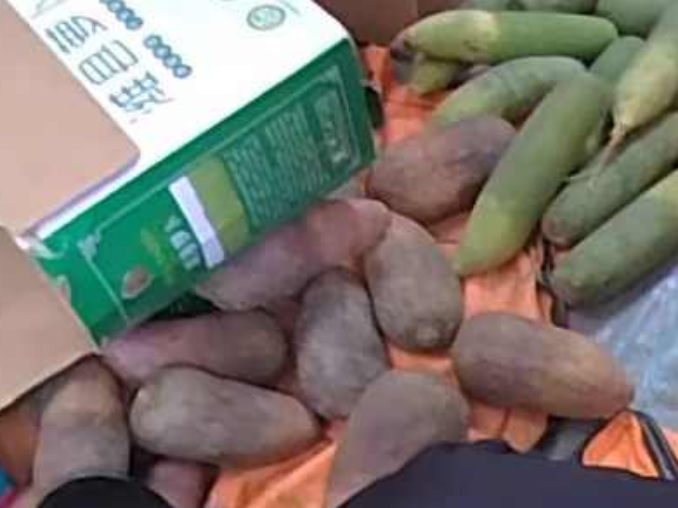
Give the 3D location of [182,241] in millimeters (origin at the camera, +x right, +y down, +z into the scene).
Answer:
(-106, -9, 752)

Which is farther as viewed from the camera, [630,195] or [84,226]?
[630,195]

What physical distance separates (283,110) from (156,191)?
0.341ft

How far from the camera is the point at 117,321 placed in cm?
74.7

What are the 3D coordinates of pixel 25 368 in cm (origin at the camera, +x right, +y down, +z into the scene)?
(-21.9, 8.0, 78.5)

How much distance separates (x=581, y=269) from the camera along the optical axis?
877 mm

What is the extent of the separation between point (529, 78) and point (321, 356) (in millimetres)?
353

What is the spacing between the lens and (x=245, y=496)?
0.831 m

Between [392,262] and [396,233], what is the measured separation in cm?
2.7

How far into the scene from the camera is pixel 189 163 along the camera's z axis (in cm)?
71.9

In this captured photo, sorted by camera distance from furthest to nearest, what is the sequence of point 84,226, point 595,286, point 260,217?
point 595,286 > point 260,217 > point 84,226

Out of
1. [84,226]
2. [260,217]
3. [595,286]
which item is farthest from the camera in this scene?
[595,286]

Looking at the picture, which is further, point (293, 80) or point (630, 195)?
point (630, 195)

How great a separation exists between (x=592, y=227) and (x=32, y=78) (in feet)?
1.550

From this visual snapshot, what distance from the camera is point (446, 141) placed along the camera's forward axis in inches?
38.09

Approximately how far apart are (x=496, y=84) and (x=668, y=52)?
16.9 cm

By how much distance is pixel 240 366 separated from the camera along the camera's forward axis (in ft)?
2.804

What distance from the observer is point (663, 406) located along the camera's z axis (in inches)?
32.69

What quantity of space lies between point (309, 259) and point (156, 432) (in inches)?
7.41

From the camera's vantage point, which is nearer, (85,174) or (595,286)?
(85,174)

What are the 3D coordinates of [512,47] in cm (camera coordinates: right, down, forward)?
(17.7, -21.1, 106.0)

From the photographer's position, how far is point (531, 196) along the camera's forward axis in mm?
922

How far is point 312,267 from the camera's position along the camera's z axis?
88.2 centimetres
